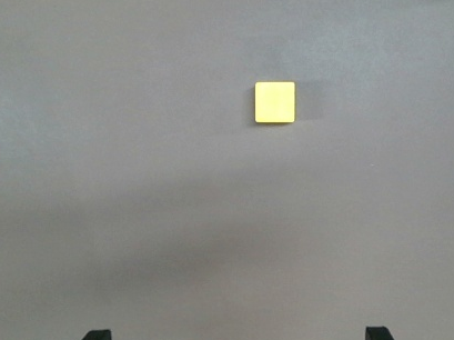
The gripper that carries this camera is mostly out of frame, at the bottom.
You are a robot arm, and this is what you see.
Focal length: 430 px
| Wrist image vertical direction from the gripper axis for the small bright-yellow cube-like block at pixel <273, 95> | up |
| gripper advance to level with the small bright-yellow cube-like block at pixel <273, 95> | 16 inches |
